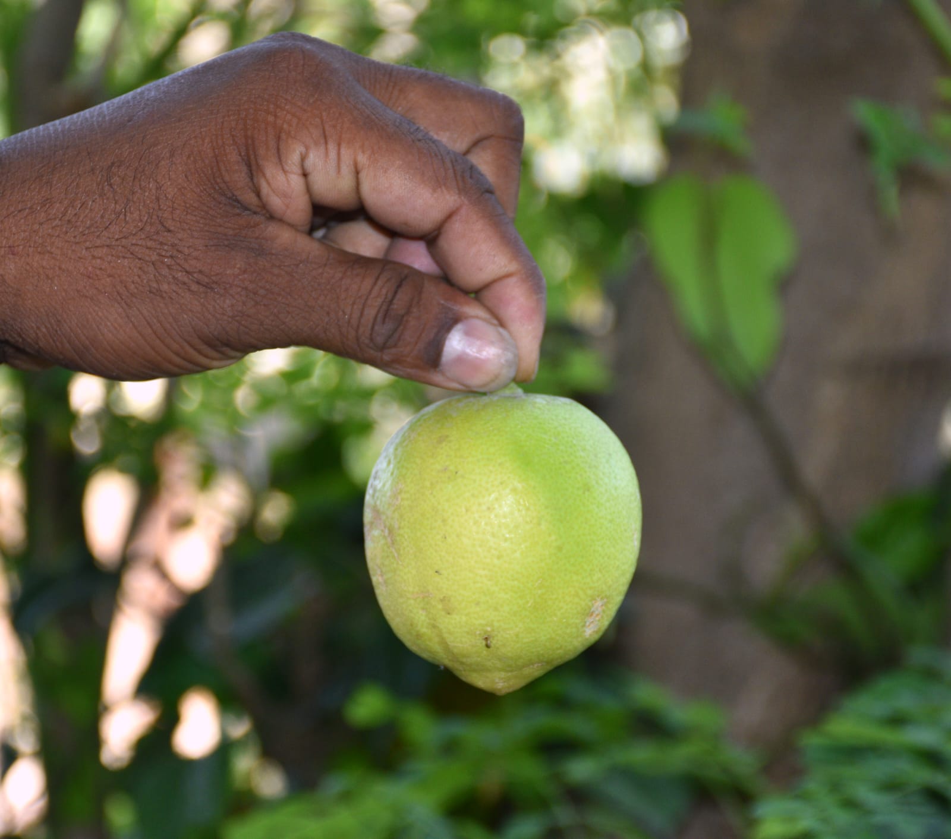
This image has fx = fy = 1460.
How about the lemon located at [500, 533], does it exceed 9 cm across? Return a boolean. False
Give me the range from the camera to the lemon located at [500, 533]. Use cm. Roughly is fine. 34
